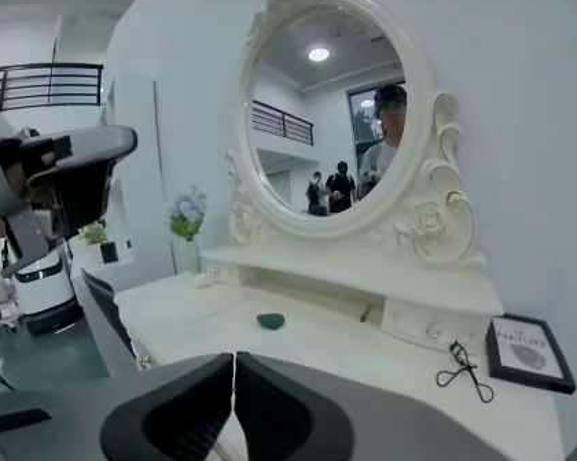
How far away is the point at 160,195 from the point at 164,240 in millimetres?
273

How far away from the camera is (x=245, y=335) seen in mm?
347

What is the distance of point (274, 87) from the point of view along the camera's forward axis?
574 mm

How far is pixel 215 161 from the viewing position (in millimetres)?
749

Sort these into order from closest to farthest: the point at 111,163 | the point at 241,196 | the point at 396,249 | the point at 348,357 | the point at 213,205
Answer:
the point at 111,163, the point at 348,357, the point at 396,249, the point at 241,196, the point at 213,205

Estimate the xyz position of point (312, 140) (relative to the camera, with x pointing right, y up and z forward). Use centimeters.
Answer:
(6.8, 23.7, 54.5)

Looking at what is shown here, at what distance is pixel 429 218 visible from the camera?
37.1 centimetres

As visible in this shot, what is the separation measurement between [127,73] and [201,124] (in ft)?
2.52

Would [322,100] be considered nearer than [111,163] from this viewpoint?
No

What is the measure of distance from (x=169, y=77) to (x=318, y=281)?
125.6 centimetres

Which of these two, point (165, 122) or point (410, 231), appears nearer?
point (410, 231)

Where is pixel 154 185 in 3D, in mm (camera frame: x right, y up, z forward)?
(-756, 279, 1031)

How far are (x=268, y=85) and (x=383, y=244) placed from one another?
0.55 meters

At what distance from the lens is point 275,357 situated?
29.1 centimetres

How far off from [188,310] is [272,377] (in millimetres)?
444

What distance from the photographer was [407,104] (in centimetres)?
38.0

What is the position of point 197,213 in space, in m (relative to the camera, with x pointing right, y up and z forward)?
(-0.295, 0.061, 0.635)

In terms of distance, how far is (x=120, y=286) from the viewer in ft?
2.92

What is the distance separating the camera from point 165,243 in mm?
1082

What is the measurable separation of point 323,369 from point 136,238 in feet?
3.78

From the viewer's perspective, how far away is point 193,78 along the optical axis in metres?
0.77

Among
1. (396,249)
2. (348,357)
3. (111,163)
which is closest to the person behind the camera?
(111,163)

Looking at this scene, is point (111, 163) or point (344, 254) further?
point (344, 254)
